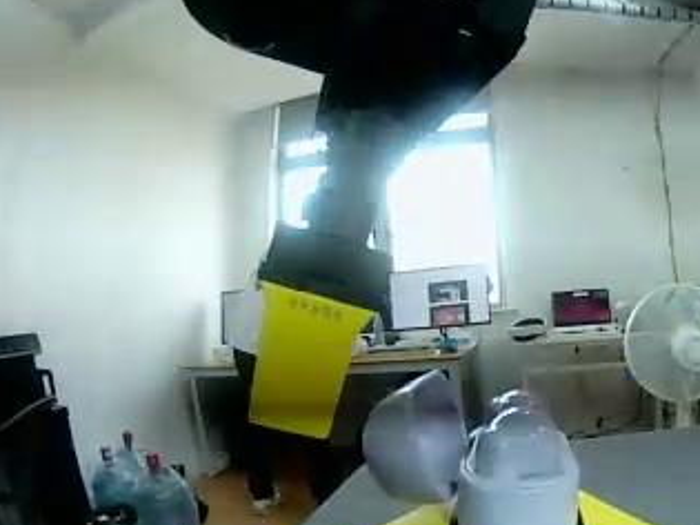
From where the picture was taken, the spot at pixel (634, 92) is about 7.9ft away.
The spot at pixel (558, 194) has a depth from the camera of 8.5ft.
In this image, the depth of the spot at pixel (205, 403) is roughly 9.4ft.
